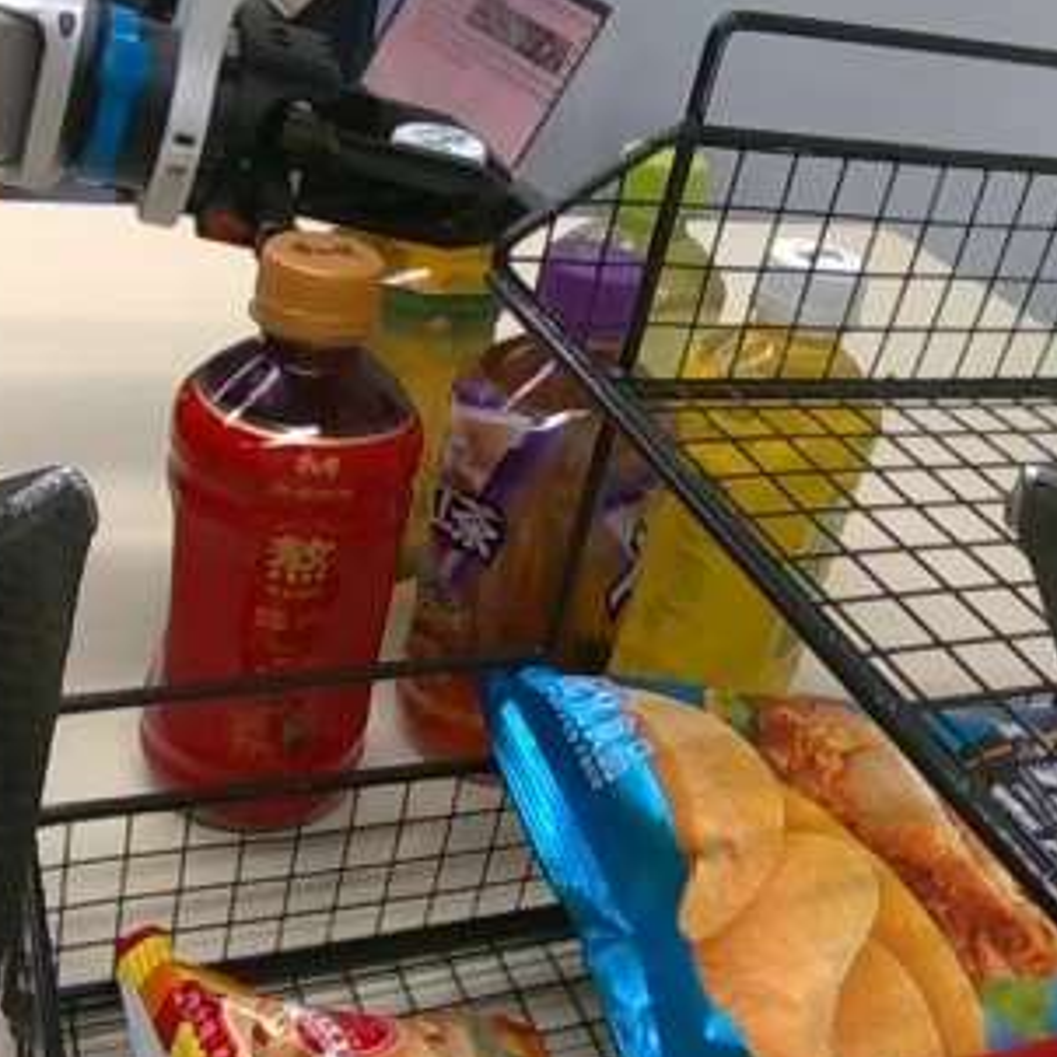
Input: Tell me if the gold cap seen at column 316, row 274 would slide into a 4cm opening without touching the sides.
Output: Yes
